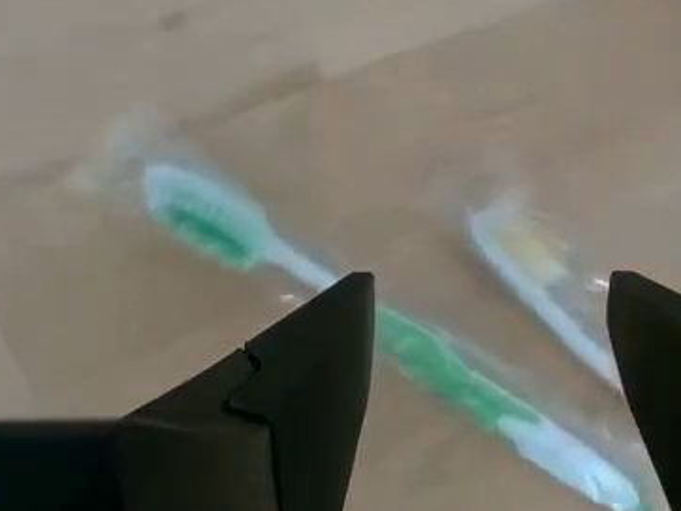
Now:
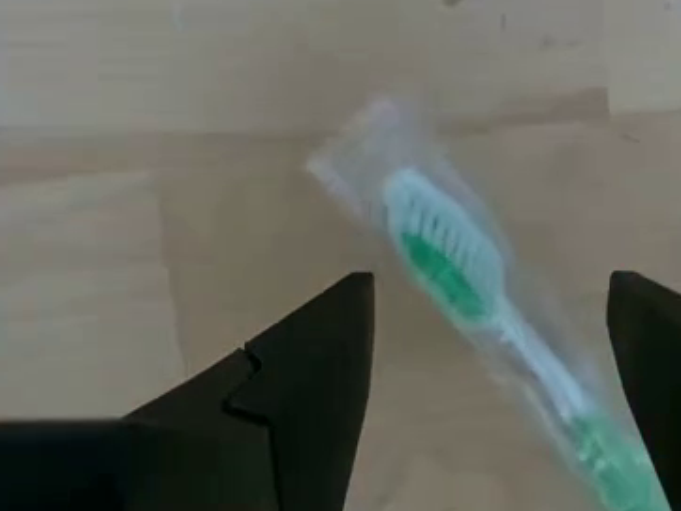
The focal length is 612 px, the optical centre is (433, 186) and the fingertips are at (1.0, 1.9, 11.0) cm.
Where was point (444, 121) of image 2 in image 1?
[180, 118]
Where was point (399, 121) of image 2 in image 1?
[143, 128]
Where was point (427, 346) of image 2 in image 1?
[211, 290]
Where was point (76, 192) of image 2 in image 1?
out of view
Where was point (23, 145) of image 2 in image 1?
out of view
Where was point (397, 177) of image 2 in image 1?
[151, 171]
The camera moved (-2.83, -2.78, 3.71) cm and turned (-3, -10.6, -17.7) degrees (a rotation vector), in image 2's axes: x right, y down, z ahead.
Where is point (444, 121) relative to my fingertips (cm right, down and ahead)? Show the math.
In image 1: (180, 118)
Lens distortion: small
Without the rotation = (180, 118) rotated by (3, 10.6, 17.7) degrees = (336, 36)
Shift in x = 336 - 444 = -108 px
Pixels from centre = 336 - 433 = -97 px
Depth = (focal length * move right - pixels from centre * move ahead) / shift = (612 * (-2.83) - (-97) * 3.71) / (-108) = (-1731.96 - (-359.87)) / (-108) = -1372.09 / (-108) = 12.7 cm
Right of the camera = (x - centre x) * depth / focal length = (444 - 433) * 12.7 / 612 = 0.2 cm
Down from the camera = (y - centre y) * depth / focal length = (121 - 186) * 12.7 / 612 = -1.3 cm
From the fingertips = (right, down, depth) - fingertips = (0.2, -1.3, 12.7) - (1.0, 1.9, 11.0) = (-0.8, -3.2, 1.7) cm
Is that point where the fingertips would close? no
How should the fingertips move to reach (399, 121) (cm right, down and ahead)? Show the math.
In image 1: (143, 128)
Lens distortion: small
Without the rotation = (143, 128) rotated by (3, 10.6, 17.7) degrees = (302, 36)
Shift in x = 302 - 399 = -97 px
Pixels from centre = 302 - 433 = -131 px
Depth = (focal length * move right - pixels from centre * move ahead) / shift = (612 * (-2.83) - (-131) * 3.71) / (-97) = (-1731.96 - (-486.01)) / (-97) = -1245.95 / (-97) = 12.8 cm
Right of the camera = (x - centre x) * depth / focal length = (399 - 433) * 12.8 / 612 = -0.7 cm
Down from the camera = (y - centre y) * depth / focal length = (121 - 186) * 12.8 / 612 = -1.4 cm
From the fingertips = (right, down, depth) - fingertips = (-0.7, -1.4, 12.8) - (1.0, 1.9, 11.0) = (-1.7, -3.3, 1.8) cm
Is that point where the fingertips would close? no
